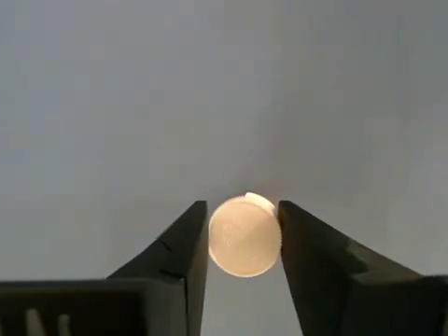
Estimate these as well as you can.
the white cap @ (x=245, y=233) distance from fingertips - 1.1 centimetres
